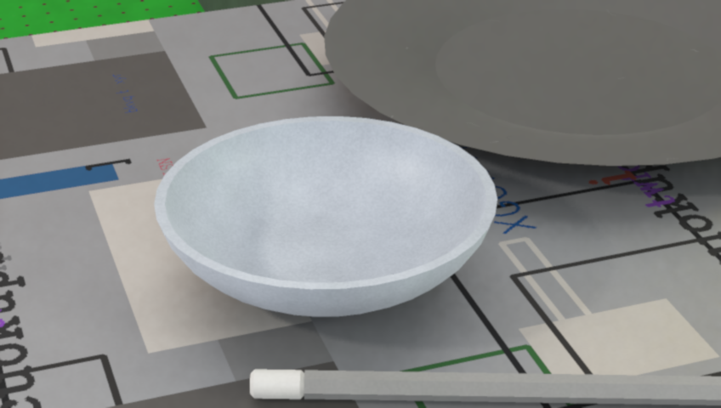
Q1. Tell me the distance from the camera to pixel <473, 45>.
A1. 55.7 centimeters

Q2. please estimate depth for pixel <519, 340>
A2. 40.3 centimeters

Q3. nearer the camera? pixel <141, 385> or the bowl near <326, 213>
A3. pixel <141, 385>

Q4. So how far away from us is pixel <338, 226> in this picture?
A4. 44.6 centimeters

